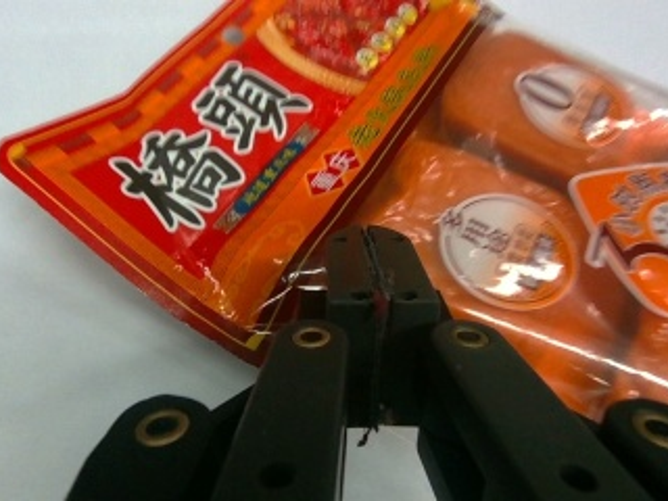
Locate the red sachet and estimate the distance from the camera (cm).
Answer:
(224, 157), 14.0 cm

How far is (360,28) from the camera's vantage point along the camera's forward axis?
17.3 cm

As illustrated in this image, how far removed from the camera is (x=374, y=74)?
6.42 inches

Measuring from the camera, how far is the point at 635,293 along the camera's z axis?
0.384 feet

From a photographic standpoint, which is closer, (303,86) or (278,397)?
(278,397)

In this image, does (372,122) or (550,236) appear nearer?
(550,236)

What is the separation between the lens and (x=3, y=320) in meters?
0.117

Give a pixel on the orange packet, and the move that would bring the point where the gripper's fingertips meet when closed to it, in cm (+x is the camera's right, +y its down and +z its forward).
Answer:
[525,251], offset (4.3, -0.7, 0.6)

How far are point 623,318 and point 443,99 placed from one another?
0.085 meters

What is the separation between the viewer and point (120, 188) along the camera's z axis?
0.409 ft

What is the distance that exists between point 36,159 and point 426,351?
110 millimetres

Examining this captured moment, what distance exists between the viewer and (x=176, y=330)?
0.121 m

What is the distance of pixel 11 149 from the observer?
4.49 inches

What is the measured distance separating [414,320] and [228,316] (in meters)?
0.057

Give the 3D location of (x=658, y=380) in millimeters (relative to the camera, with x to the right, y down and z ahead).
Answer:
(76, 31, 108)

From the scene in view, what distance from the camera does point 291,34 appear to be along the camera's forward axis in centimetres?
16.8

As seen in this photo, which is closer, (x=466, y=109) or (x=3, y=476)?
(x=3, y=476)

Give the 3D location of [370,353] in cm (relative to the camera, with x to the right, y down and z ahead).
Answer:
(0.6, 1.7, 7.6)

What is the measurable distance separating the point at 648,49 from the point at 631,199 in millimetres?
122
